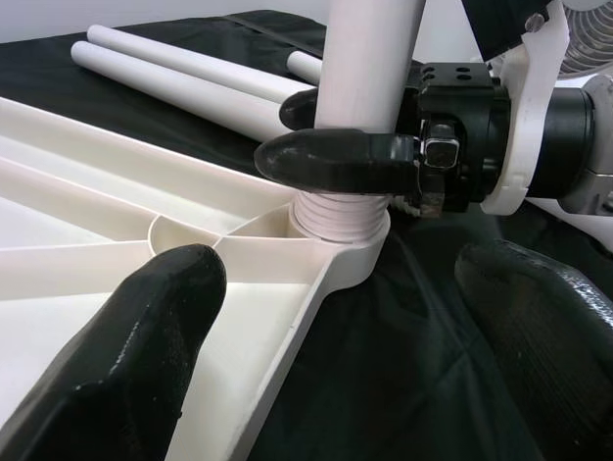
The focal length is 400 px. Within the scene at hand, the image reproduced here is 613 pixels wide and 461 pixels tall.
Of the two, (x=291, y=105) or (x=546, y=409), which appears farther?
(x=291, y=105)

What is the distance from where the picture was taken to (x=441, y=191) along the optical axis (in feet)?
0.50

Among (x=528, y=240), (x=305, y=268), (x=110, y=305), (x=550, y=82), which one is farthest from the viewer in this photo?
(x=528, y=240)

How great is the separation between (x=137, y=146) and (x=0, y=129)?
10.8 centimetres

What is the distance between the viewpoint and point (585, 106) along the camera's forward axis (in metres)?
0.14

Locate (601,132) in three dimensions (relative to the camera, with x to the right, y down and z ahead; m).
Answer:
(0.105, -0.035, 0.139)

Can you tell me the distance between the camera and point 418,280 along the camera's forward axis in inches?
8.95

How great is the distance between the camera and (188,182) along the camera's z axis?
0.746 feet

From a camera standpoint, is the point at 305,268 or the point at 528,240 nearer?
the point at 305,268

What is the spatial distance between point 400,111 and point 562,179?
2.76 inches

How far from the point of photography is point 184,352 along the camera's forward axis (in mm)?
74

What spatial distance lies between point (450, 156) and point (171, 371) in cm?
12.0

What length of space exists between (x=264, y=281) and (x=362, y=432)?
7.7 centimetres

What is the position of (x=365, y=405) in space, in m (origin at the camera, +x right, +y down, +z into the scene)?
(0.025, 0.074, 0.167)

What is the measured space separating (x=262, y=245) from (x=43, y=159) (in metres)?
0.17

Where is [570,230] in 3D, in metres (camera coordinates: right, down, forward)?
(0.183, 0.000, 0.274)

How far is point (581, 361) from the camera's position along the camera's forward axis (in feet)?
0.20

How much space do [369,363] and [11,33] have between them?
47.2 cm

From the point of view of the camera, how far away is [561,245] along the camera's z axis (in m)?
0.26

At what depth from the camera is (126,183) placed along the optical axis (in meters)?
0.24

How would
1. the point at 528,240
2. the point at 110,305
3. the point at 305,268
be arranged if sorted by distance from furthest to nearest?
the point at 528,240
the point at 305,268
the point at 110,305

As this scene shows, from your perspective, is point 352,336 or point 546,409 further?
point 352,336

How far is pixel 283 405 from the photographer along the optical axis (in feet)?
0.53
